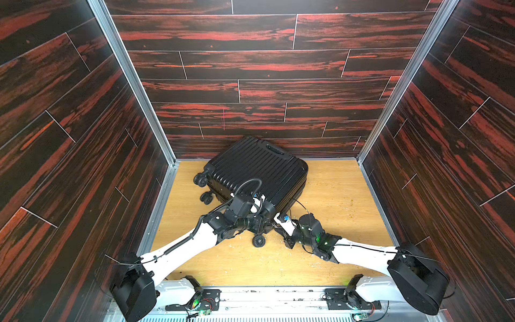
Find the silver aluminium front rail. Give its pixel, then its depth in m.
(239, 304), 0.746 m
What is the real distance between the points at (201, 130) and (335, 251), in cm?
87.1
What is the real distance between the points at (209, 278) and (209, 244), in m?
0.380
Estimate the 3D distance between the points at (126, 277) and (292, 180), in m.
0.640
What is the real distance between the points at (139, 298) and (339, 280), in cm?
72.4
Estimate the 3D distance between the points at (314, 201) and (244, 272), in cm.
51.1
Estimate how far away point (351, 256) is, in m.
0.563
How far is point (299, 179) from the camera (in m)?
0.874
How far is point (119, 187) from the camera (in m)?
0.798
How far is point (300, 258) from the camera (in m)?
0.857
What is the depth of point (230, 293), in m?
0.780
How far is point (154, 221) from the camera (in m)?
1.005
